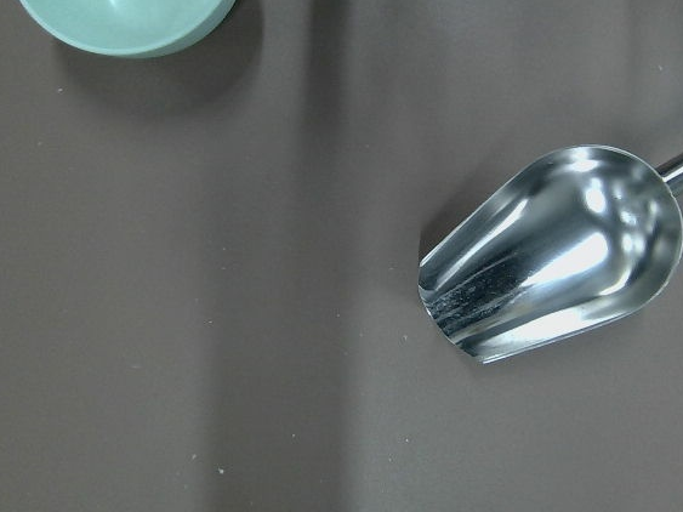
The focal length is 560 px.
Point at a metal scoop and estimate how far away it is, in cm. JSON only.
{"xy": [574, 245], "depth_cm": 31.8}
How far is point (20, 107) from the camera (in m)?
0.358
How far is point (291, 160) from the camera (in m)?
0.349
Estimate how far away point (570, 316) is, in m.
0.317
